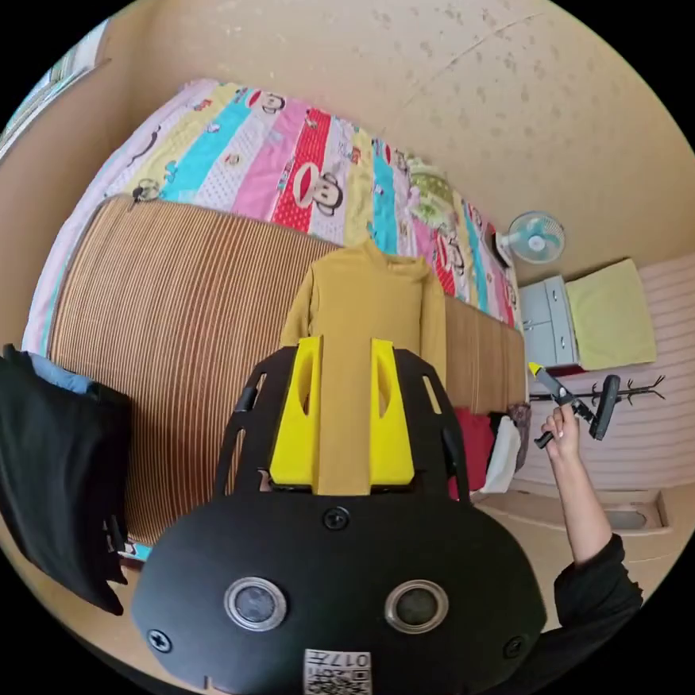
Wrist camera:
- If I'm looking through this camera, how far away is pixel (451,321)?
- I'd estimate 1.139 m.
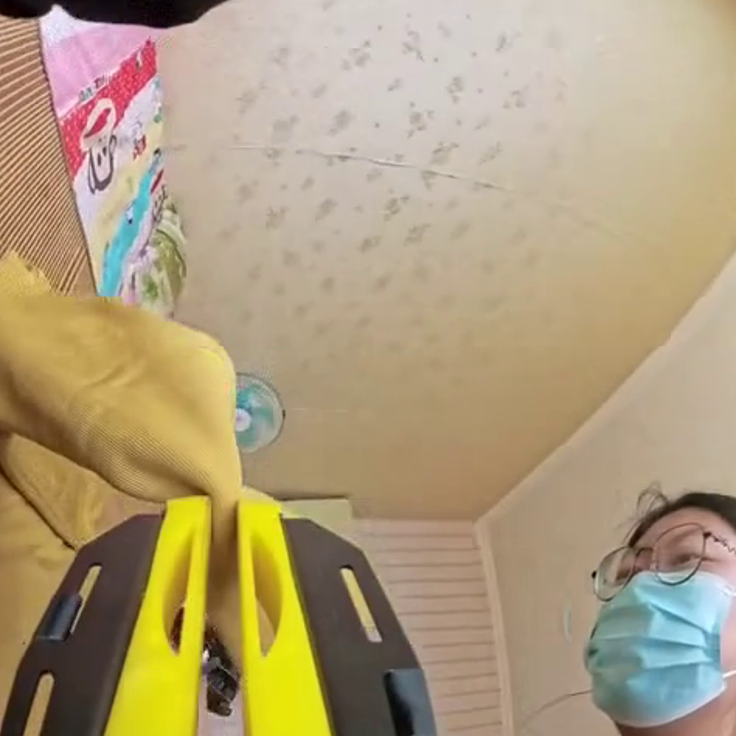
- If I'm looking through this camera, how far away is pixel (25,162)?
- I'd estimate 0.638 m.
